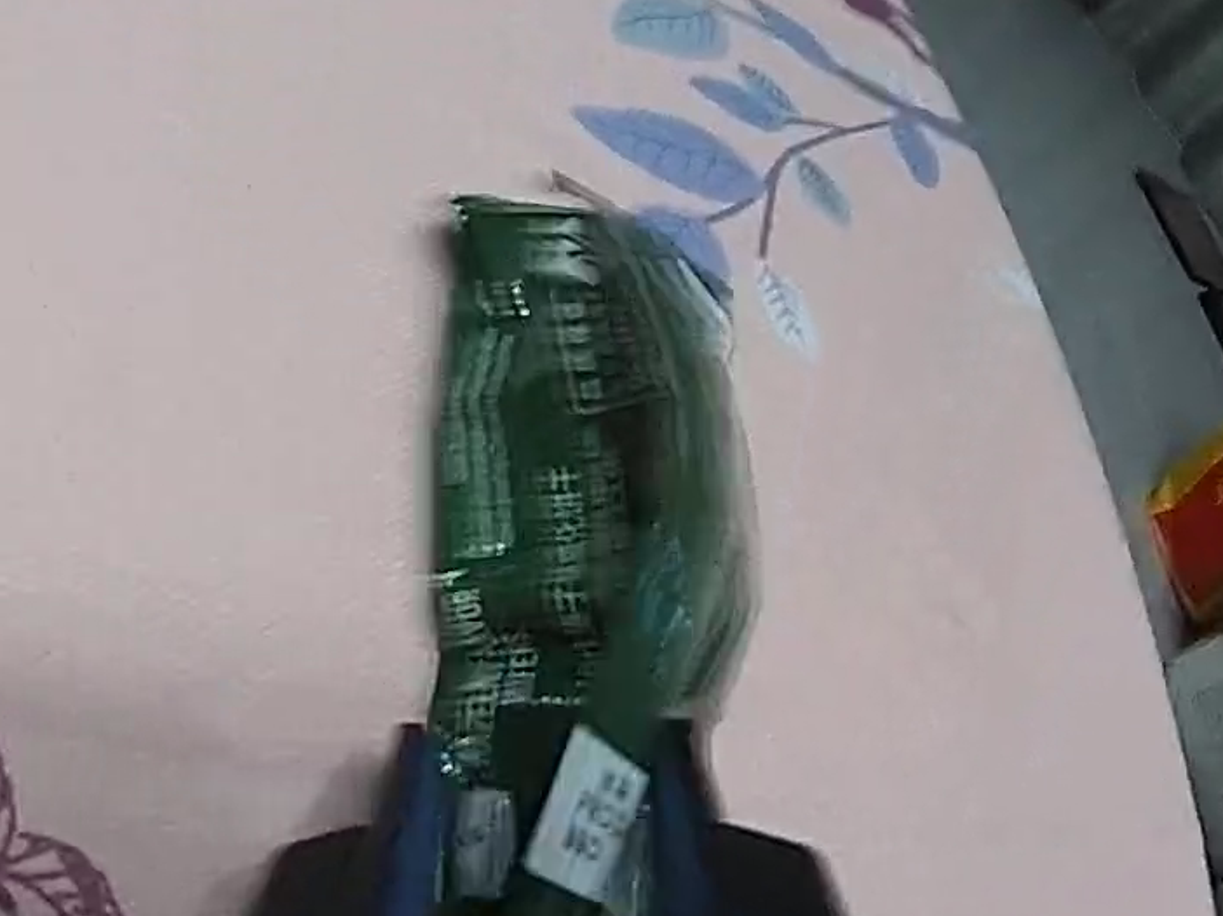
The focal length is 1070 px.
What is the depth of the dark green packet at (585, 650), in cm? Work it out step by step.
Physical size ≈ 3.7 cm
Edge pixels: (439, 648), (735, 654)
Apparent size = sqrt((735 - 439)^2 + (654 - 648)^2) = 296 px
Distance = focal length * physical size / apparent size = 1070 * 3.7 / 296 = 13.4 cm
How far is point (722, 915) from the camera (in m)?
0.08
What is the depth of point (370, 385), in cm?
15.1
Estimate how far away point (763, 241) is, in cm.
21.6
